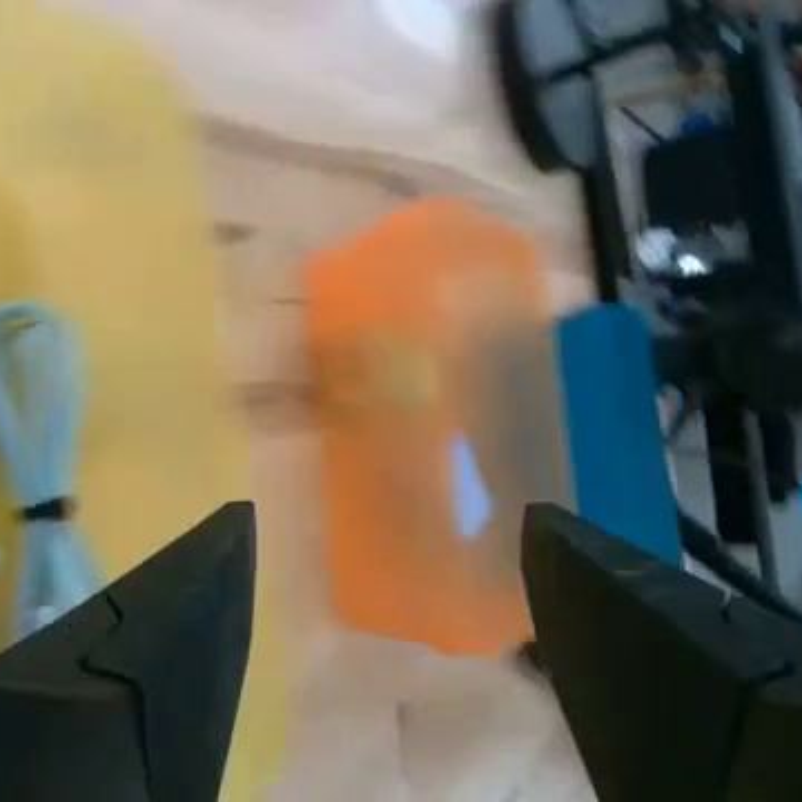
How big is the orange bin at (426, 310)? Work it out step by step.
True size ≈ 18.2 cm
Edges: (420, 204), (457, 654)
Size in the image = √((457 - 420)² + (654 - 204)²) = 452 px
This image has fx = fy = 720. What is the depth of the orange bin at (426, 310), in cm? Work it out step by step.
Depth = focal length × true size / size in the image = 720 × 18.2 / 452 = 29.0 cm
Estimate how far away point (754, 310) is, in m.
0.57
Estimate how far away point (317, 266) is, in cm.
31.7
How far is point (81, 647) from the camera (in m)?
0.06
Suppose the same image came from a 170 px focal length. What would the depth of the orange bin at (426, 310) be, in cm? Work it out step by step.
Depth = focal length × true size / size in the image = 170 × 18.2 / 452 = 6.8 cm
